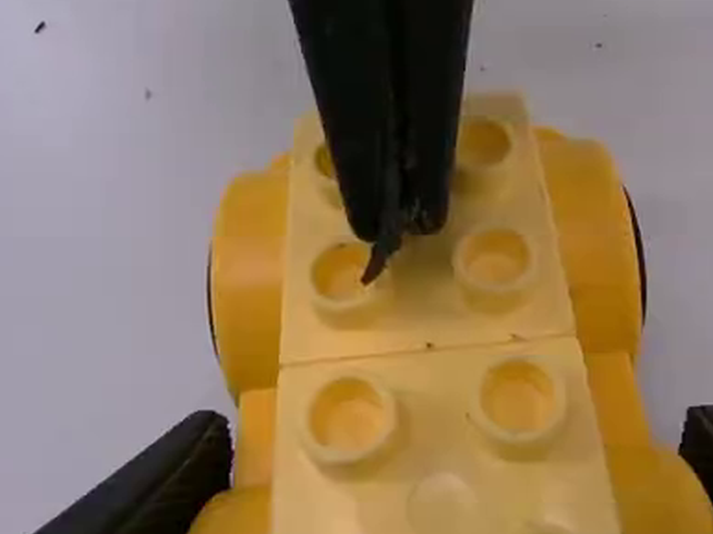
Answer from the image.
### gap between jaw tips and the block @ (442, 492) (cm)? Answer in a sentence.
It's 2.8 cm.

